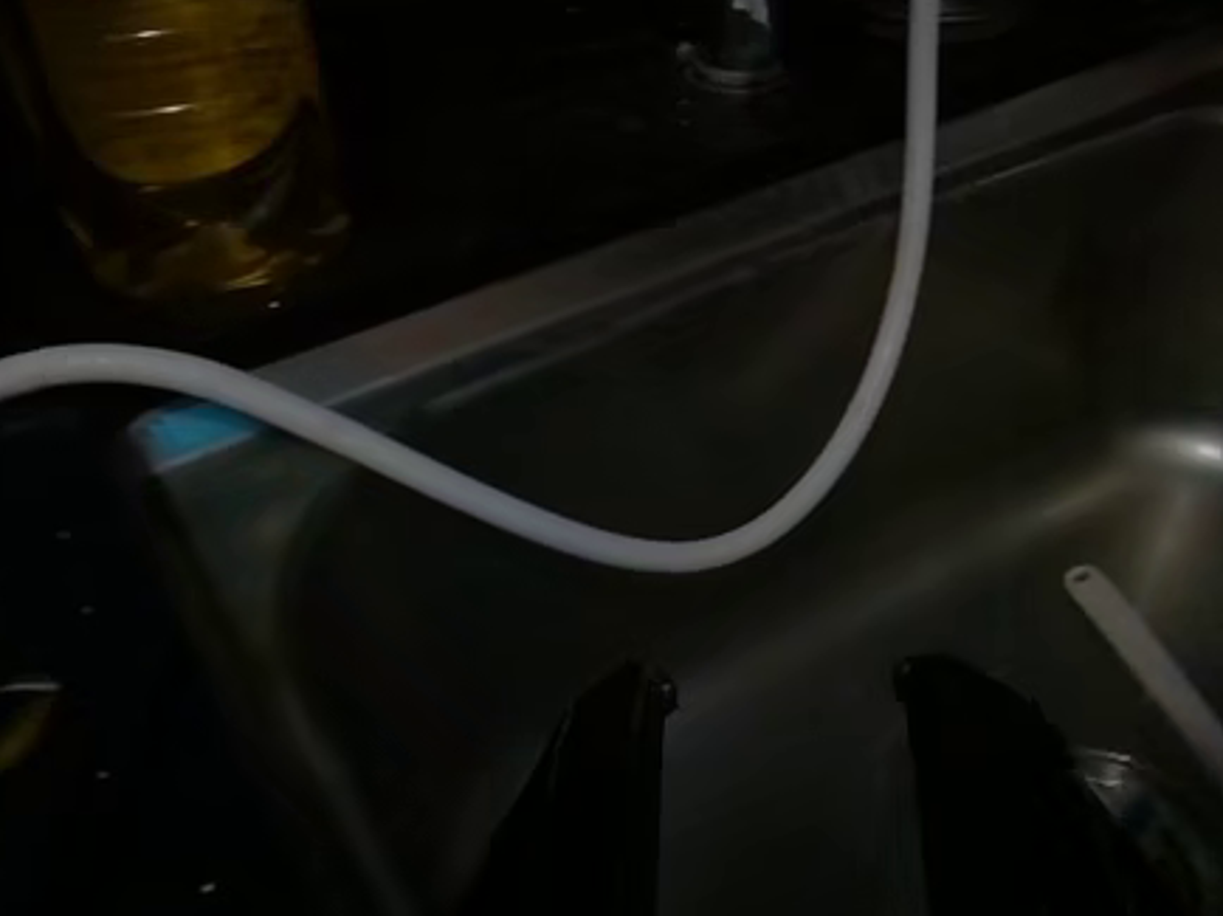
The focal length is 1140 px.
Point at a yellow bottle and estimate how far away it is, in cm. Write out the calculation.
Location: (167, 71)
Edge pixels: (30, 95), (312, 41)
Span in pixels = sqrt((312 - 30)**2 + (95 - 41)**2) = 287 px
Real span ~ 7.6 cm
Distance = focal length * real span / span in pixels = 1140 * 7.6 / 287 = 30.2 cm
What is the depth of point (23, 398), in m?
0.299
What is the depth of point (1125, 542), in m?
0.545
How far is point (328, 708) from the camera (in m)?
0.279
